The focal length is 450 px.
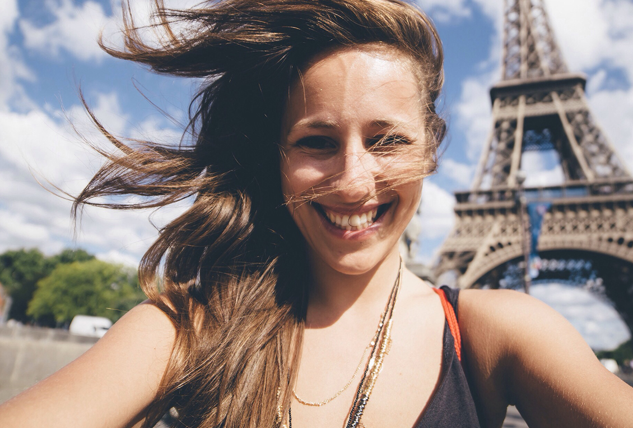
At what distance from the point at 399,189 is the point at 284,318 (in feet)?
2.04

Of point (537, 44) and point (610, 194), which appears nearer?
point (610, 194)

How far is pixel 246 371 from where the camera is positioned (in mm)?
1478

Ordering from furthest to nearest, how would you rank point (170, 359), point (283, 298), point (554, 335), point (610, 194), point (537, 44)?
point (537, 44), point (610, 194), point (283, 298), point (170, 359), point (554, 335)

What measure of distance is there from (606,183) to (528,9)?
1535 cm

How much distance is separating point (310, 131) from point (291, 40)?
398 mm

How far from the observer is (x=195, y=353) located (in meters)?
1.47

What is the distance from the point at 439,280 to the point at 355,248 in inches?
709

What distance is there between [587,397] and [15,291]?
7648cm

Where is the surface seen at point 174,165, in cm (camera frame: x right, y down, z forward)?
(-60, -21, 194)

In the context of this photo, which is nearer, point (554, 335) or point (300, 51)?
point (554, 335)

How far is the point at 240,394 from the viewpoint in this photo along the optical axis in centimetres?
144

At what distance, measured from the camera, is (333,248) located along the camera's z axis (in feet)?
4.97

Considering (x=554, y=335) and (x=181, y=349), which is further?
(x=181, y=349)

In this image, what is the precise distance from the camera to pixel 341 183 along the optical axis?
1442 millimetres

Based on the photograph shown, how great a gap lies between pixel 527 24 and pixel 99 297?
158ft

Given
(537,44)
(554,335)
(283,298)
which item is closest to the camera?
(554,335)

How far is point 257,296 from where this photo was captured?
1690mm

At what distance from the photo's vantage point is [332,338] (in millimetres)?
1619

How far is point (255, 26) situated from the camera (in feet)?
5.45

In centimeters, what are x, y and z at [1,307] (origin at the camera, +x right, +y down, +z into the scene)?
(-4210, 1216, 6426)

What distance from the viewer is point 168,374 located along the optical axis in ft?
4.65

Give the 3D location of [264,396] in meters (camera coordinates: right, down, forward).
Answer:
(-0.16, 0.56, 1.45)
